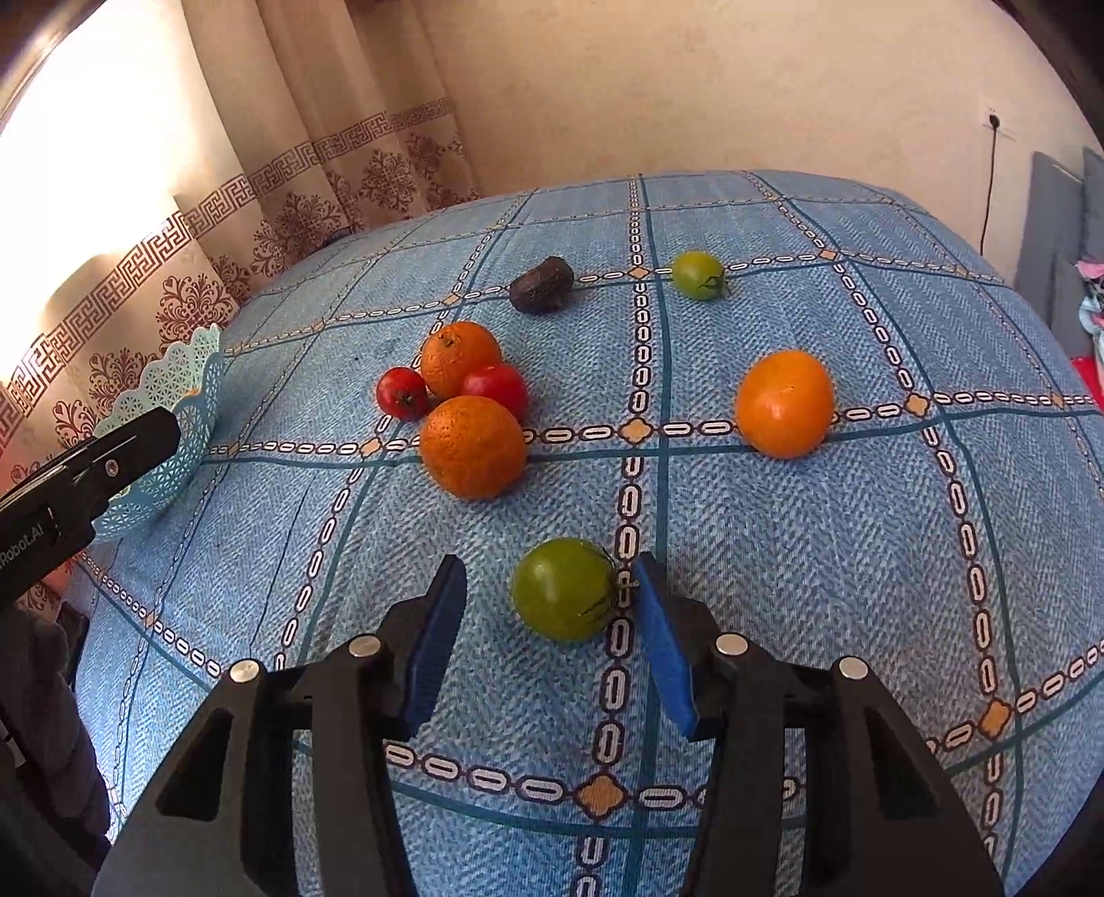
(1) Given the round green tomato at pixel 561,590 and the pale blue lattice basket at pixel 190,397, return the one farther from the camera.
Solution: The farther one is the pale blue lattice basket.
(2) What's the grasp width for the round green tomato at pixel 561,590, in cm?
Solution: Probably around 2.8 cm.
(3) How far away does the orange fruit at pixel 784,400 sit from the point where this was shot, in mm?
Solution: 123 mm.
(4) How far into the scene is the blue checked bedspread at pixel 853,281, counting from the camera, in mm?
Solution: 183 mm.
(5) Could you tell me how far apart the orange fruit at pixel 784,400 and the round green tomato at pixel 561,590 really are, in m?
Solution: Just about 0.092 m.
